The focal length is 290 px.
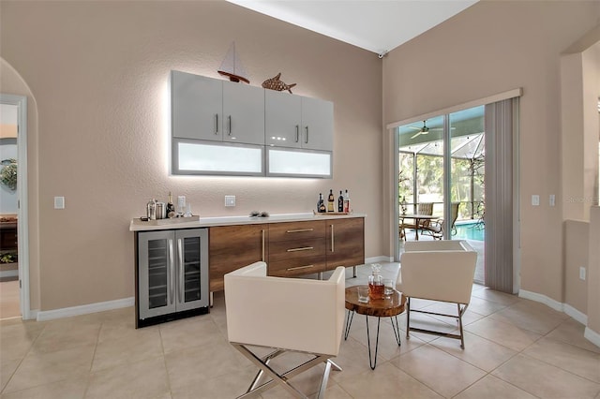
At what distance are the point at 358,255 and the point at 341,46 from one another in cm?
329

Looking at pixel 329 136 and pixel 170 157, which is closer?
pixel 170 157

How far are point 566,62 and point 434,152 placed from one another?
185cm

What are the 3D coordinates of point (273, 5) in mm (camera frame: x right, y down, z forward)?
(-354, -2575, 3883)

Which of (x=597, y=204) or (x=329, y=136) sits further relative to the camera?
(x=329, y=136)

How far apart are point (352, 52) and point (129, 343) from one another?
4844 mm

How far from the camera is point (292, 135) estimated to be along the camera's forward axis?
3826 millimetres

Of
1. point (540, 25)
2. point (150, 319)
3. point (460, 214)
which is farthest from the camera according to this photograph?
point (460, 214)

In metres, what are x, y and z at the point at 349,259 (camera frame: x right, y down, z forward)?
(0.67, 0.82, 3.99)

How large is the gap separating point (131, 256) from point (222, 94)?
80.9 inches

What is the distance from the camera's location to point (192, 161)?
327 centimetres

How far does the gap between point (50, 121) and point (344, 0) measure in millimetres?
3636

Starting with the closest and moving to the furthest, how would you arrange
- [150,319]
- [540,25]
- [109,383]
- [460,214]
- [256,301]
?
[256,301]
[109,383]
[150,319]
[540,25]
[460,214]

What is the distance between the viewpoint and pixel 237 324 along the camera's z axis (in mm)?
1588

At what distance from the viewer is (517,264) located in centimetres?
346

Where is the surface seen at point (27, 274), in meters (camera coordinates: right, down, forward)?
(-2.60, 0.72, 2.80)

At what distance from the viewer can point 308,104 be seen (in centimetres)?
396

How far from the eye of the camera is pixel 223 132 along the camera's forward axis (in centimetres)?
334

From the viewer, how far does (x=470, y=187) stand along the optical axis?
13.5ft

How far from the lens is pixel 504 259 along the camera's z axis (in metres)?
3.52

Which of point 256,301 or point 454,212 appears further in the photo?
point 454,212

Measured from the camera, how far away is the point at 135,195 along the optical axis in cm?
320

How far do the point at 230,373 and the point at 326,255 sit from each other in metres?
2.02
